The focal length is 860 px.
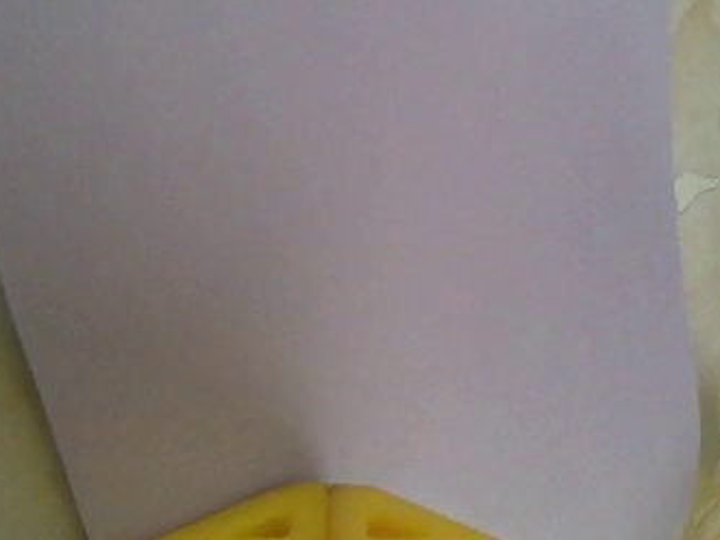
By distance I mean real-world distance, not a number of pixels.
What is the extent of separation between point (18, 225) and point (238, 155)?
21 millimetres

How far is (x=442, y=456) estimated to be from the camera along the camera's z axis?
0.364ft

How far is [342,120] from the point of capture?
0.084 metres

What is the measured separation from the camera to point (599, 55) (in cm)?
11.2

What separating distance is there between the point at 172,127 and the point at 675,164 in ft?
0.298

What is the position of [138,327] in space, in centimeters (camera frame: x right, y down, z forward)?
(-1.9, 0.5, 7.4)

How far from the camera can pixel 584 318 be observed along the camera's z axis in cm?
12.7

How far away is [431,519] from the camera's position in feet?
0.273

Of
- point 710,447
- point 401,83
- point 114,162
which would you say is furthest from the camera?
point 710,447

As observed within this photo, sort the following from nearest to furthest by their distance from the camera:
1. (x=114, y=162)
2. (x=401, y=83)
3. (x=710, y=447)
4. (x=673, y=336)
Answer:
(x=114, y=162)
(x=401, y=83)
(x=673, y=336)
(x=710, y=447)

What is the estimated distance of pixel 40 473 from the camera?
7.1 cm

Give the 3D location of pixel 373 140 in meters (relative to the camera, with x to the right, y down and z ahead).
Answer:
(0.001, -0.013, 0.087)

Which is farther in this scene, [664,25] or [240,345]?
[664,25]

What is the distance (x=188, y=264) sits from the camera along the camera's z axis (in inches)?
2.97

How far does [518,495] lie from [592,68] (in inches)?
2.41

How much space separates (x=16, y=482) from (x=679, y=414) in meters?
0.125

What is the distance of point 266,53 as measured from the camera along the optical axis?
0.246 feet

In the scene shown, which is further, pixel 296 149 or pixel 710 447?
pixel 710 447

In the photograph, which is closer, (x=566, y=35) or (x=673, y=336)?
(x=566, y=35)

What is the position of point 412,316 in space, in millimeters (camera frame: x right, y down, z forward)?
(6, 5, 99)

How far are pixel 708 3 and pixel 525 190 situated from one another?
0.158 feet

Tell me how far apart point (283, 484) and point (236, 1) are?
50 millimetres

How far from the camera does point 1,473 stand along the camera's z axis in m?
0.068
